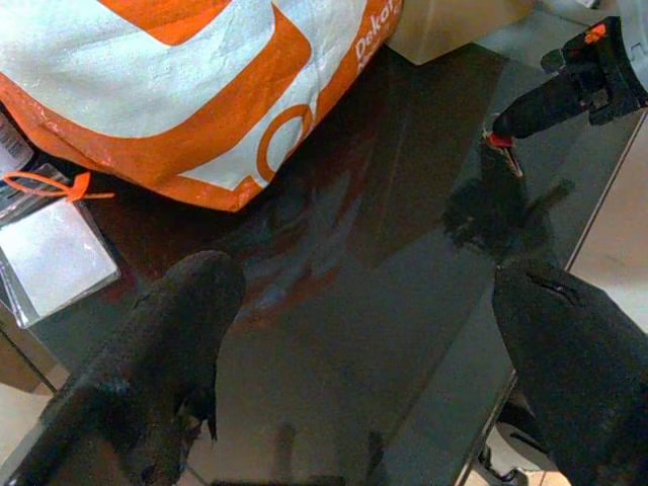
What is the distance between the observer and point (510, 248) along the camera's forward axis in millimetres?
282

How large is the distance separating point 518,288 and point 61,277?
0.27 m

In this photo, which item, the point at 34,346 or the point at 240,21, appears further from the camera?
the point at 34,346

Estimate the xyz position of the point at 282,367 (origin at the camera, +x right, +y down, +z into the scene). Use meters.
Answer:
(-0.026, 0.071, 0.235)

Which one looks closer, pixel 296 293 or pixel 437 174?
pixel 296 293

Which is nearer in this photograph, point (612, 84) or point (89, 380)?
point (89, 380)

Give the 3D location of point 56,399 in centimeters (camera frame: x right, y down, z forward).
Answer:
(-3.7, 2.1, 5.5)

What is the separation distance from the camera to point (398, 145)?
1.074 ft

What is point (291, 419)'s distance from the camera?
22.0 cm

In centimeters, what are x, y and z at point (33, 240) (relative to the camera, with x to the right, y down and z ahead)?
(-19.2, -0.1, 26.7)

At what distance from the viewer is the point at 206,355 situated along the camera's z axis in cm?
8.0

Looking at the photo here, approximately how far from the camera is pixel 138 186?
0.963 feet

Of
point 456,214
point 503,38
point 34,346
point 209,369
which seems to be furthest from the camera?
point 503,38

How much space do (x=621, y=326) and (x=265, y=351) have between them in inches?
7.79

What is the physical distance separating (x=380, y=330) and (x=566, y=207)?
171 millimetres

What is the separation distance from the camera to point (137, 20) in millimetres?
171

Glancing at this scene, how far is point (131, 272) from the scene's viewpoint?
0.26m

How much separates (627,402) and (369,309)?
198 mm

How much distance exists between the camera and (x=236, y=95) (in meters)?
0.22

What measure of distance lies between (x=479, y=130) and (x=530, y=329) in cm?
28.8

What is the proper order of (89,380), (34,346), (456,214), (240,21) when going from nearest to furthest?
(89,380) → (240,21) → (34,346) → (456,214)

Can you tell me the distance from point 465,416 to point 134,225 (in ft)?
0.78

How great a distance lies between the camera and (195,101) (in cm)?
21.0
